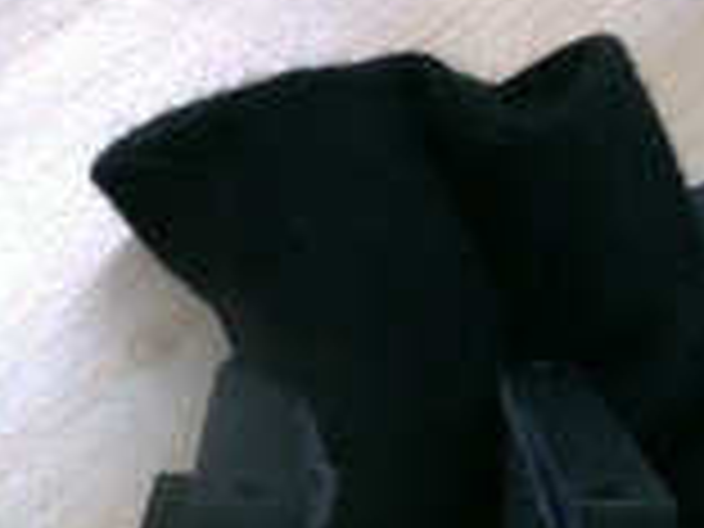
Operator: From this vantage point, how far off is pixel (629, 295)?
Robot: 9.1 cm
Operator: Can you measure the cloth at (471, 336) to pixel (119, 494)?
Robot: 5.1 cm
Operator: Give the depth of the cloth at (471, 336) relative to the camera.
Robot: 9.2 cm
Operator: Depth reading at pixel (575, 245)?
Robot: 8.9 cm
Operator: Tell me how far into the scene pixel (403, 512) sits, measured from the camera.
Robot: 9.0 cm
